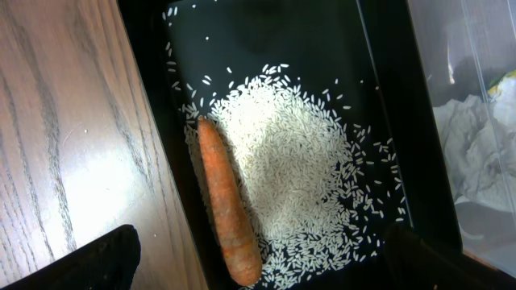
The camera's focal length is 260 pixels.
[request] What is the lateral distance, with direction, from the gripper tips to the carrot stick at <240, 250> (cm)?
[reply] Left 1.3 centimeters
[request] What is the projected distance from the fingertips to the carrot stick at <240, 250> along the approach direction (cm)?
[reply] 6.3 centimeters
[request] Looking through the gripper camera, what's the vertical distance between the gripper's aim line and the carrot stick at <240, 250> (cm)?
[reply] Down 7.7 centimeters
